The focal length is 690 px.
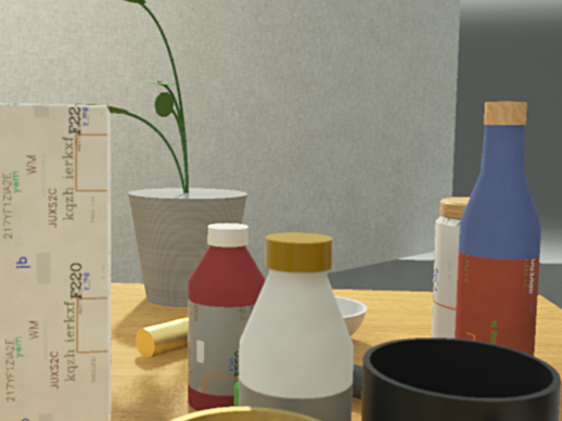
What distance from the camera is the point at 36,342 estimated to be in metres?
0.352

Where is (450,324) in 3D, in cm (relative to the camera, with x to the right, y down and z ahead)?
(14.8, 9.9, 60.9)

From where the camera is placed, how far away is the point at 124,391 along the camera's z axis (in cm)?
54.5

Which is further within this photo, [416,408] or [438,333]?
[438,333]

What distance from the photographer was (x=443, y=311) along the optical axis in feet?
2.019

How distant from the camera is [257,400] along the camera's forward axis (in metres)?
0.297

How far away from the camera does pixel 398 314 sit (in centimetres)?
80.3

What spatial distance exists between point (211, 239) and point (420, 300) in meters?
0.439

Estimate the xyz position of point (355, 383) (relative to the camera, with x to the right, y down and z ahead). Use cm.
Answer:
(5.6, 13.1, 53.0)

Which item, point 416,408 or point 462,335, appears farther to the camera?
point 462,335

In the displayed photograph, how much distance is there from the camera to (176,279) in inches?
31.42

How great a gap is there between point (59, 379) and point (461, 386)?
0.697 feet

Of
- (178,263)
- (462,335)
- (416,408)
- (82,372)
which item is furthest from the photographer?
(178,263)

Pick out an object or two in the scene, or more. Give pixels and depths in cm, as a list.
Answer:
- bottle (219,316): 49.6 cm
- box (51,279): 35.0 cm

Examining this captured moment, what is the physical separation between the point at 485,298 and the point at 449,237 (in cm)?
9.1

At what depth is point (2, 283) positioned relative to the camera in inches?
13.59

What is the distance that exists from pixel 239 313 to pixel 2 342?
186mm

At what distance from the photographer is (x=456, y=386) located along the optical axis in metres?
0.375
